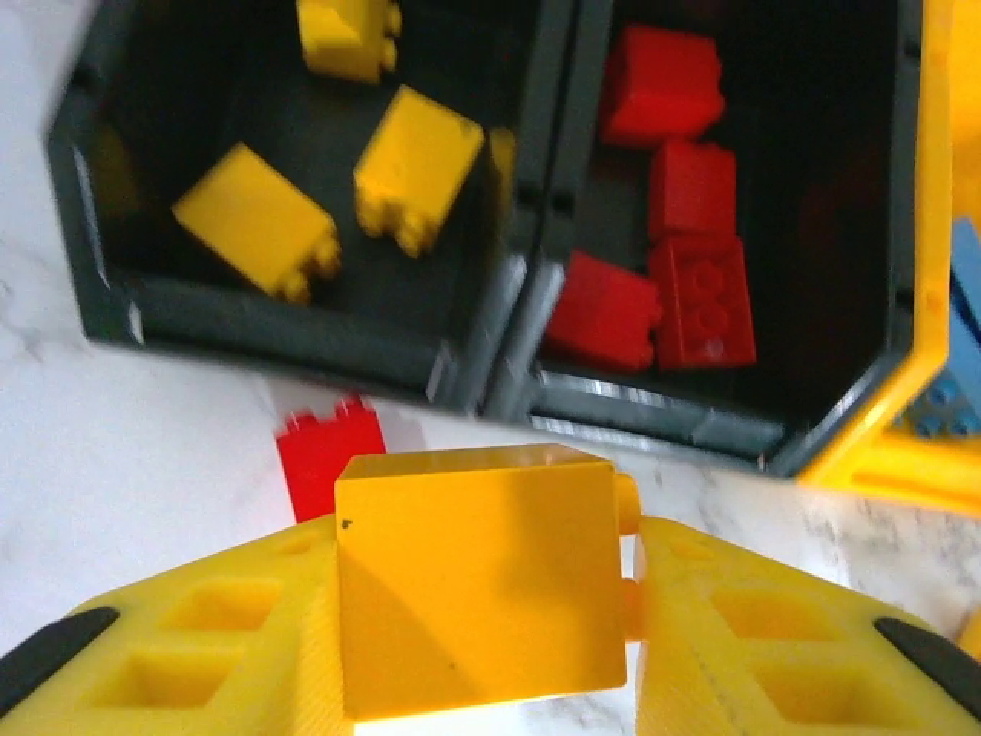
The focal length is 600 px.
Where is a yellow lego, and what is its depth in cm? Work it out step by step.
Location: (479, 606)
Opposite edges: (340, 591), (621, 570)
Apparent span = sqrt((621 - 340)^2 + (591 - 570)^2) = 282 px
Physical span: about 3.9 cm
Distance from the camera = focal length * physical span / apparent span = 600 * 3.9 / 282 = 8.3 cm
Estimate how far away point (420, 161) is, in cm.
20.5
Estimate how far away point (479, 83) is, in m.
0.250
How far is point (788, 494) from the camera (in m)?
0.250
